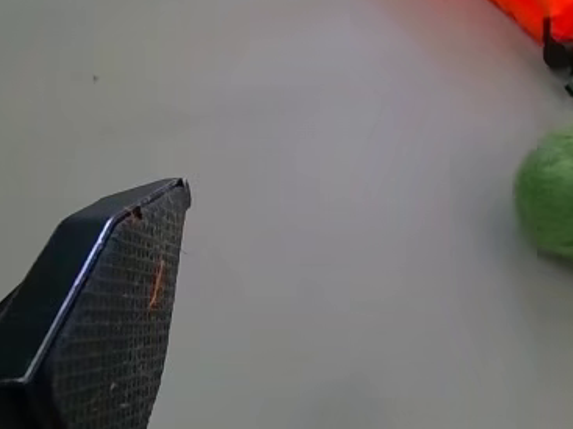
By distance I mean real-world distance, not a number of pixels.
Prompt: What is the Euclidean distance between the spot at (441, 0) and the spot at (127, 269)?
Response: ~8.6 in.

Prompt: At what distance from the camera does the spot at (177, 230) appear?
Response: ~3.9 in.

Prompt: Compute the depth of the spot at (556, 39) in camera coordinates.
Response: ~8.6 in.

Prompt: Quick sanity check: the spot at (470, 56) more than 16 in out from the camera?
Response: Nope.

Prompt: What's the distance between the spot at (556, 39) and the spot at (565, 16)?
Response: ~0.5 in.

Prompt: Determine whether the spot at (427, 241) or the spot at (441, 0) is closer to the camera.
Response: The spot at (427, 241).

